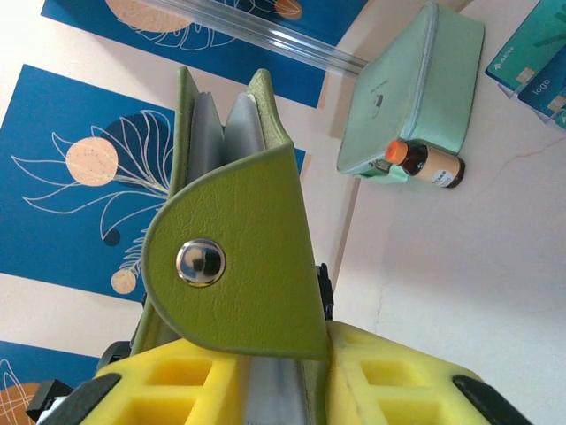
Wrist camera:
[request] Please give the horizontal and the vertical move that line up the jaws with the pouch at 412,97.
[reply] Right by 16.7 centimetres, up by 0.3 centimetres
[request] I need to point straight at the card holder at 252,258. How much left/right, how much up/down?
[reply] Left by 0.7 centimetres, up by 3.2 centimetres
[request] How far does the hand have to reach forward to get level with the pouch at 412,97?
[reply] Roughly 40.6 centimetres
